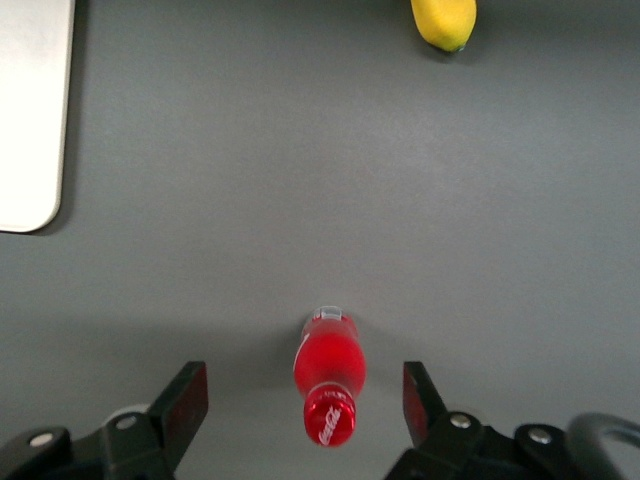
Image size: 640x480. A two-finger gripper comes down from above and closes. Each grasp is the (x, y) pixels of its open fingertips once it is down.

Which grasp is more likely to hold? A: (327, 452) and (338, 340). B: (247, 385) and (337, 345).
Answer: A

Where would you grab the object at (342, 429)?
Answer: [[288, 384], [373, 378]]

